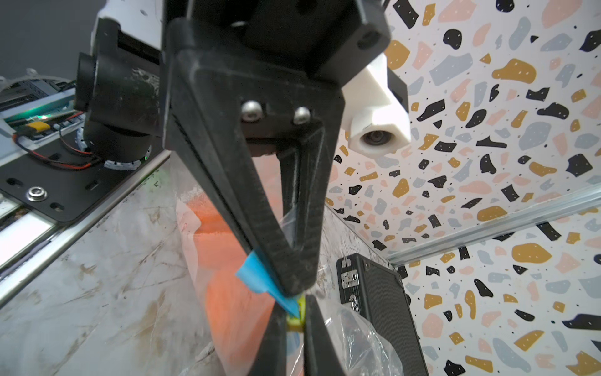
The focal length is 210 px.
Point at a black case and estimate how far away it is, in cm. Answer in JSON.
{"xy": [382, 299], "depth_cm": 44.9}
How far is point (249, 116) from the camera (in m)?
0.076
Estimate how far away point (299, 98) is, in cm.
8.6
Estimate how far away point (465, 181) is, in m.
0.556
